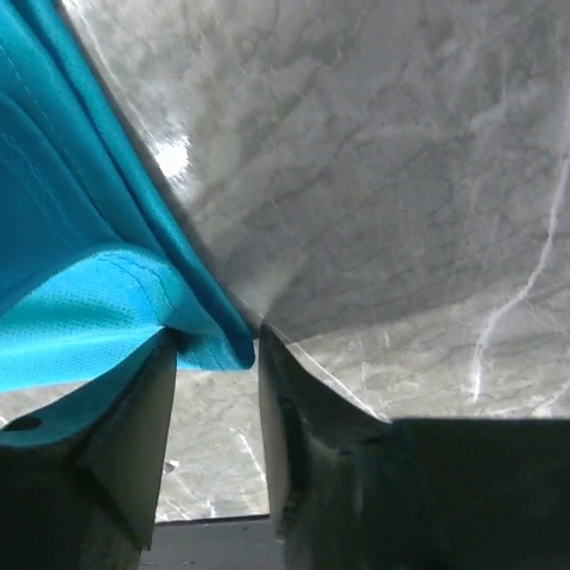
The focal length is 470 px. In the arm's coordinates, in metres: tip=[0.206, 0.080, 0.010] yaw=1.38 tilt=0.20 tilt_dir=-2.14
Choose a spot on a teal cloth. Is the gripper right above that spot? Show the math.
Teal cloth: at (18, 255)
Going straight down, the gripper lands at: (216, 340)
Offset right in the picture ≈ -0.042 m
Offset up in the picture ≈ 0.047 m
Picture right, in the arm's axes = (cos(yaw), sin(yaw)) = (cos(1.38), sin(1.38)) = (0.190, 0.982)
Picture up, in the arm's axes = (-sin(yaw), cos(yaw)) = (-0.982, 0.190)
Move = offset right * picture right + offset up * picture up = -0.042 * (0.190, 0.982) + 0.047 * (-0.982, 0.190) = (-0.054, -0.032) m
New position = tip + move = (0.206, 0.080) + (-0.054, -0.032) = (0.152, 0.048) m
Distance to move = sqrt((-0.054)^2 + (-0.032)^2) = 0.063 m
Lined up (within 0.02 m)? 0.063 >= 0.02, so no
